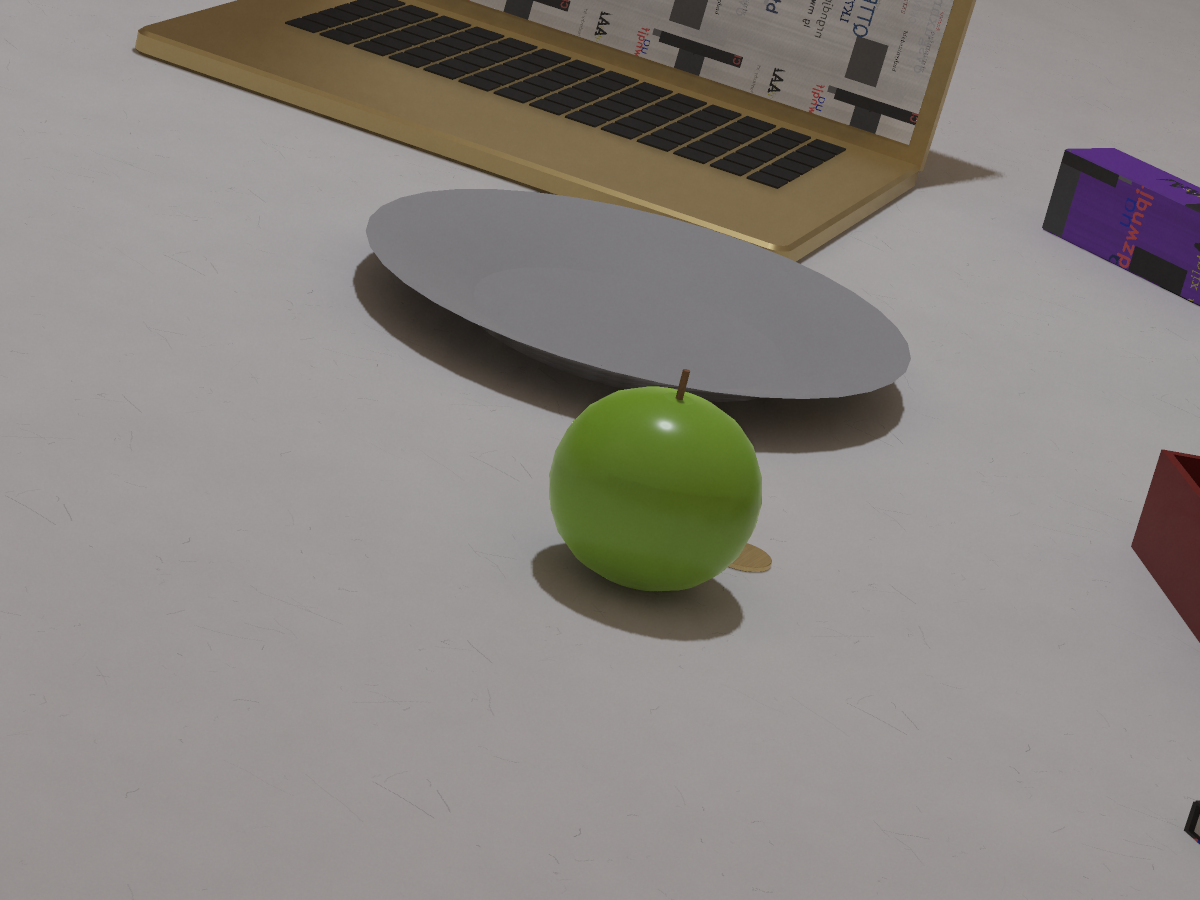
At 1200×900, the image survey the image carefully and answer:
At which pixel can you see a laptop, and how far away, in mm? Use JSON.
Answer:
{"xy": [618, 94], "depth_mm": 1730}

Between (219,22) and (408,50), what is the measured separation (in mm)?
96

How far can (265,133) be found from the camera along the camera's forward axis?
5.133ft

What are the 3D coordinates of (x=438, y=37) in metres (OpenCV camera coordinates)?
(-0.082, -0.208, 1.756)

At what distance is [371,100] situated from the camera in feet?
5.293

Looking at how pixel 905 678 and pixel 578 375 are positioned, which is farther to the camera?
pixel 578 375

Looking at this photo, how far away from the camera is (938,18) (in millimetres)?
1731

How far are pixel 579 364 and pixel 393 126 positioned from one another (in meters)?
0.311

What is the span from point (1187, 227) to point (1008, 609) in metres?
0.489

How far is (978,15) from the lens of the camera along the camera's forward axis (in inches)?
86.26

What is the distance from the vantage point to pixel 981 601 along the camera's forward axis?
122.9 centimetres

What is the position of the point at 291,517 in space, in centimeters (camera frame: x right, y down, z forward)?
(-10.2, 2.2, 115.0)

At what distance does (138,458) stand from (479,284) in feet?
0.927

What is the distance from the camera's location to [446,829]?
966mm

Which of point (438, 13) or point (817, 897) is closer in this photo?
point (817, 897)

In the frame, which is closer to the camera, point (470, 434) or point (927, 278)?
point (470, 434)

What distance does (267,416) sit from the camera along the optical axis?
4.043 feet

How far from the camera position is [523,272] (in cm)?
144.9
